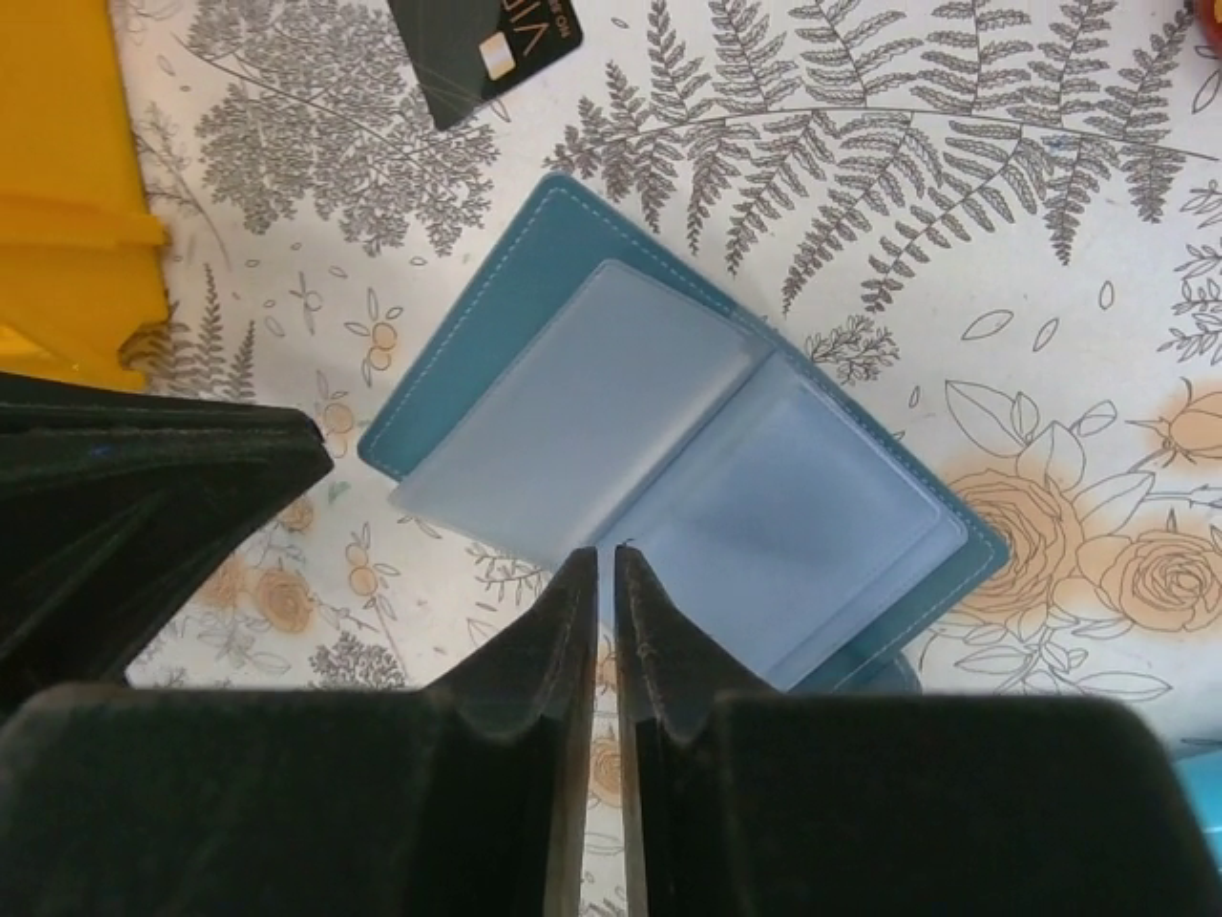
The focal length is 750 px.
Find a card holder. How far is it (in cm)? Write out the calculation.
Location: (596, 400)
Opposite edges: (448, 315), (898, 648)
Size in the image = sqrt((898 - 448)^2 + (648 - 315)^2) = 560 px
Physical size ≈ 15.1 cm
Depth = focal length * physical size / size in the image = 750 * 15.1 / 560 = 20.2 cm
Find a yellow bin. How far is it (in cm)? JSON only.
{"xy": [83, 285], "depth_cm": 25.0}
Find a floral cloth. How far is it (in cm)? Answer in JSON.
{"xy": [961, 195], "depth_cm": 18.4}
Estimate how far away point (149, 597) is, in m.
0.162
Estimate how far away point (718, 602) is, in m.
0.218
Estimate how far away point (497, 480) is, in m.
0.219
